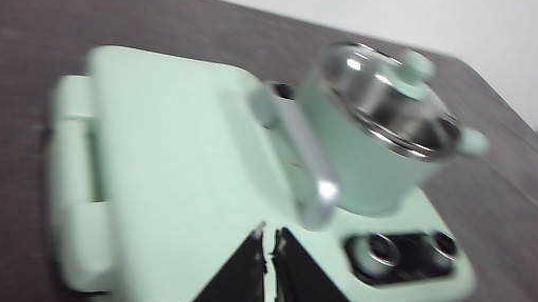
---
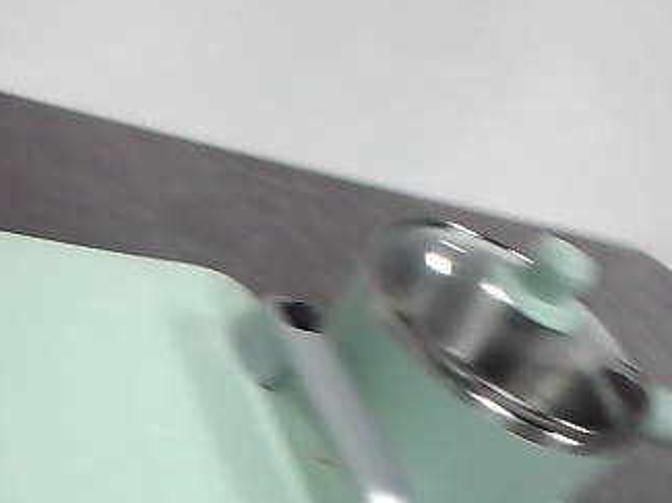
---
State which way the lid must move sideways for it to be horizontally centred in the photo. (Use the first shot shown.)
left

